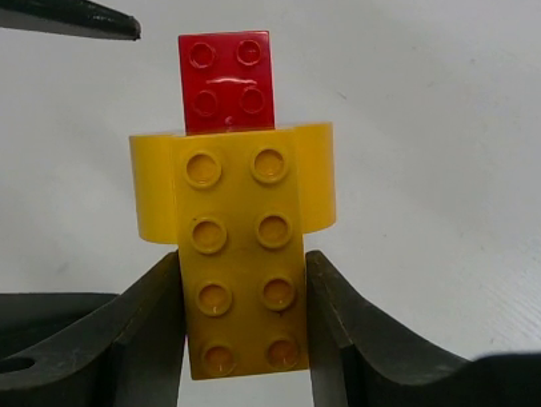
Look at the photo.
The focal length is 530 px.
Q1. distance from the spot at column 496, row 246 to the spot at column 304, row 59?
1) 20.6 centimeters 2) 35.3 centimeters 3) 12.0 centimeters 4) 7.0 centimeters
A1. 1

Q2. Depth estimate for the spot at column 127, row 283, please.
1) 43.4 centimeters 2) 9.8 centimeters 3) 20.6 centimeters
A2. 1

Q3. Where along the depth axis is the spot at column 180, row 143, counting from the camera?
1) 12.8 centimeters 2) 8.1 centimeters 3) 5.1 centimeters
A3. 1

Q4. If you stretched a string from the spot at column 191, row 402 straight to the spot at column 396, row 120, how long would it be?
1) 18.1 centimeters 2) 25.6 centimeters
A4. 2

Q5. How far is the spot at column 509, row 124 from where the picture was taken?
1) 35.8 centimeters 2) 21.6 centimeters 3) 13.0 centimeters 4) 7.8 centimeters
A5. 1

